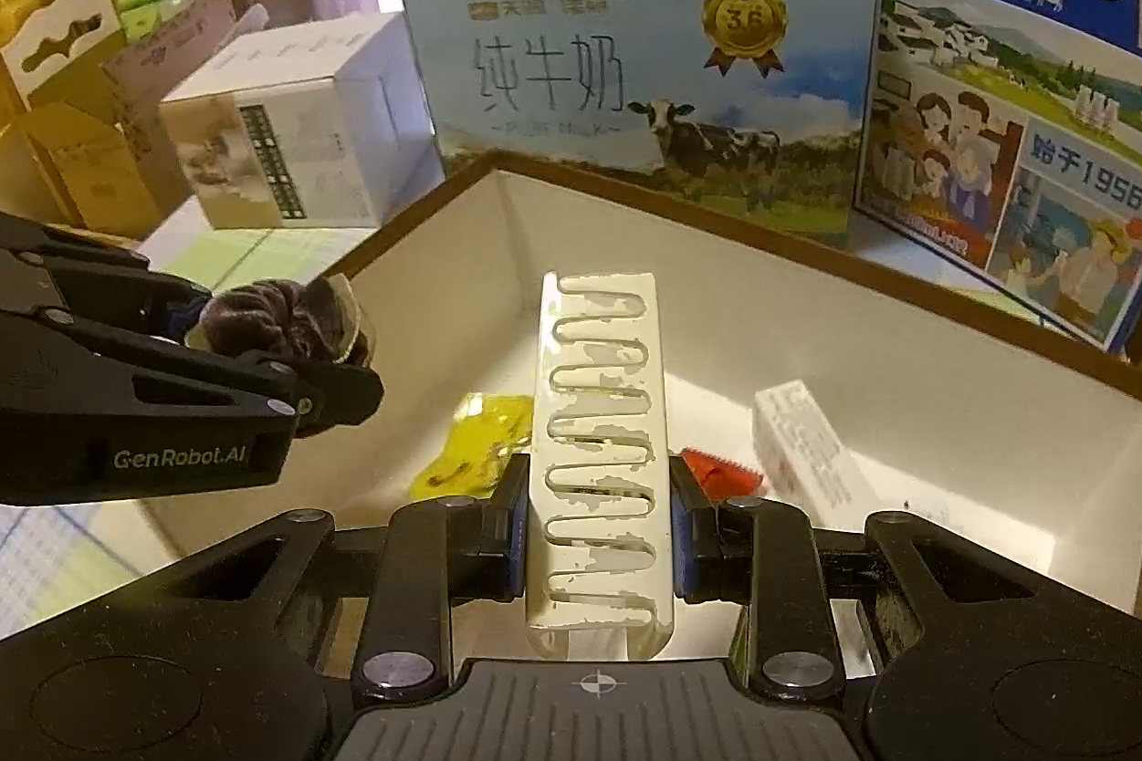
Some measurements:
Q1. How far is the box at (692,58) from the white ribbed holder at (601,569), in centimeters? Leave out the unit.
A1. 32.1

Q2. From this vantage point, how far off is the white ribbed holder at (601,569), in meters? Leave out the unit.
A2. 0.109

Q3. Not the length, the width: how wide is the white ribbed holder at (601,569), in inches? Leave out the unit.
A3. 1.0

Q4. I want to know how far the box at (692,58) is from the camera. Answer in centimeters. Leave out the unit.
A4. 36.6

